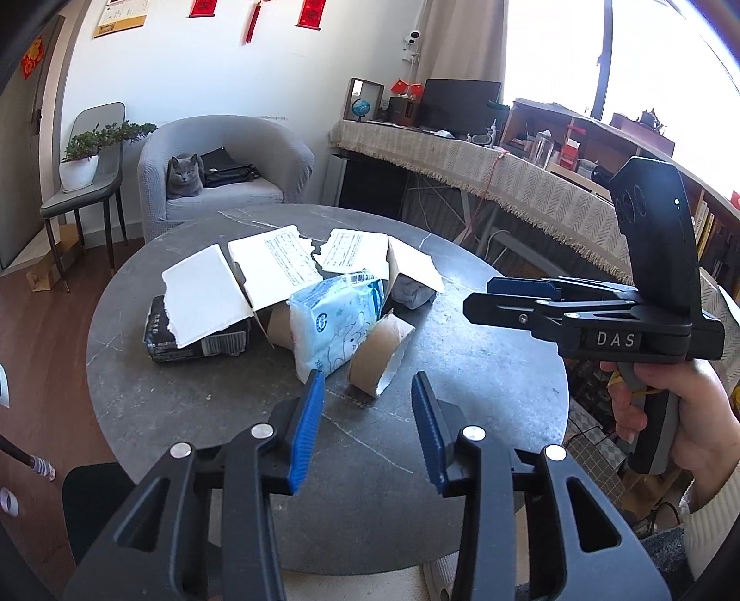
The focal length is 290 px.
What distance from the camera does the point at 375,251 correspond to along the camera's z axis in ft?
0.79

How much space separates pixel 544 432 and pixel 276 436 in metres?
0.19

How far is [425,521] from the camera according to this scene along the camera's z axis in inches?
4.36

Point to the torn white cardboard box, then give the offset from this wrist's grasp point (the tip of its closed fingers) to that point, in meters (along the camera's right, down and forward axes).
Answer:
(273, 271), offset (-0.061, -0.058, 0.047)

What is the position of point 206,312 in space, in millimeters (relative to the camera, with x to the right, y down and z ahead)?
(-98, 4, 153)

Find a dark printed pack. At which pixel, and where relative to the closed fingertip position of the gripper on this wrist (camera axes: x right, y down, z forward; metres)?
(194, 345), offset (-0.105, -0.011, 0.019)

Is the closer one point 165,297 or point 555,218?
point 165,297

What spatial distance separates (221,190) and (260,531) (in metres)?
1.16

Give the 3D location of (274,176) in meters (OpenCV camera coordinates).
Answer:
(-0.401, -0.559, 1.092)

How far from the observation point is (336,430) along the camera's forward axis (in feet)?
0.48

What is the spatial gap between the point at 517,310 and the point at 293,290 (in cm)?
12.9

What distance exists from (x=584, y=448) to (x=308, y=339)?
40.64 inches

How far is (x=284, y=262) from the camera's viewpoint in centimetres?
18.6

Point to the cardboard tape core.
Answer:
(381, 353)

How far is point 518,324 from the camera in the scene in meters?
0.14

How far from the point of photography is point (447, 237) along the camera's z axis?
5.166ft

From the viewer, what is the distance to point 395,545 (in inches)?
3.87

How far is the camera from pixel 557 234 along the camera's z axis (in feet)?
2.20

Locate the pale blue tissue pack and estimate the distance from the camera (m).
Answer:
(335, 318), 0.159 m

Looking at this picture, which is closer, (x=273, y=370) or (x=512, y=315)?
(x=512, y=315)

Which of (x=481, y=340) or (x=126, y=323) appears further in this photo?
(x=481, y=340)
